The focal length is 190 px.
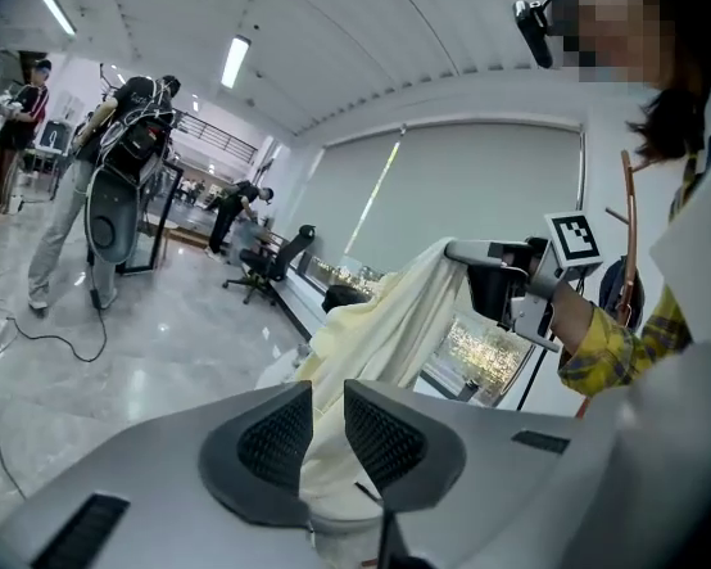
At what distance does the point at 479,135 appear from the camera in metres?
1.30

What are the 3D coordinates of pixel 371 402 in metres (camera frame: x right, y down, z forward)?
(0.009, 0.056, 0.085)

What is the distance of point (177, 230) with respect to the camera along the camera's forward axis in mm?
2428

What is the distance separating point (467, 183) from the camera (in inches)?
52.07

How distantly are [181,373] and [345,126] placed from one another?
337.6cm

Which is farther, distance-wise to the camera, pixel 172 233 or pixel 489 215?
pixel 172 233

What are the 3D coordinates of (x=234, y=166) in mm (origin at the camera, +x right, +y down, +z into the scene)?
(-2775, -2839, 3624)

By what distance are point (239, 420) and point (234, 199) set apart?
3.14 meters

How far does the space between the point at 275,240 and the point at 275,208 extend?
2.753 ft

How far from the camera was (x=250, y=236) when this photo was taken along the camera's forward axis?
2.62 m

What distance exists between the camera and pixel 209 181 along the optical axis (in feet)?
11.19

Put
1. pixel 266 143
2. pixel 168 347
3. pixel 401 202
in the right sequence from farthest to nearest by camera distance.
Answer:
pixel 266 143, pixel 401 202, pixel 168 347

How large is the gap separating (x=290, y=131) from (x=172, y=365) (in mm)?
4440

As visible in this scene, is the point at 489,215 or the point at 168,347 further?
the point at 489,215

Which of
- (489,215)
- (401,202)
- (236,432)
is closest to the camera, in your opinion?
(236,432)

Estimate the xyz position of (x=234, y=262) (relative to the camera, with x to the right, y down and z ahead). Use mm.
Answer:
(-1929, -361, 2728)

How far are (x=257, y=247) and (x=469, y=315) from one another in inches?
96.73

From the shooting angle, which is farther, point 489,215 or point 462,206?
point 462,206

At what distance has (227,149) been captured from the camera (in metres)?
3.43

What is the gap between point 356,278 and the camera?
6.530 ft

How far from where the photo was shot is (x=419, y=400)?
0.08 m

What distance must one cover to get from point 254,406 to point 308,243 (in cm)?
230.3

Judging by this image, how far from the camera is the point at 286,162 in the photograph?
350.9cm
